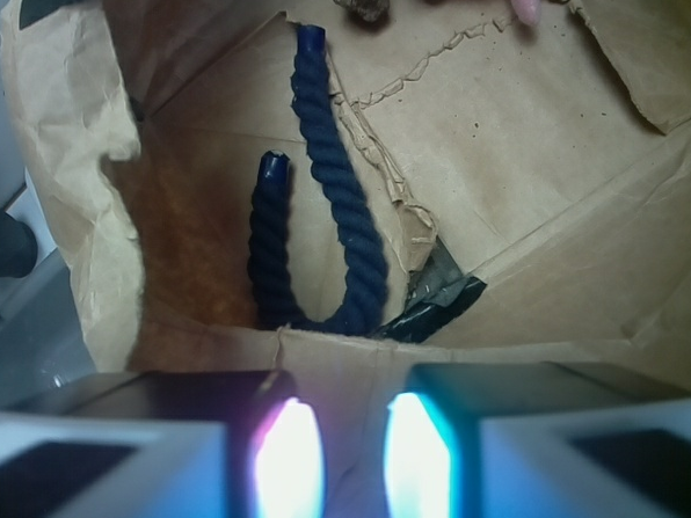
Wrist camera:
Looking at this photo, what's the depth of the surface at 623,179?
~6.5in.

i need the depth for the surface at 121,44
~6.0in.

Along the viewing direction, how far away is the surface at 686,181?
~6.1in.

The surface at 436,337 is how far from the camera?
~6.9in.

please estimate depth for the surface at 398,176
~7.1in.

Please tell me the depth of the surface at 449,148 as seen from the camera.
~7.0in.

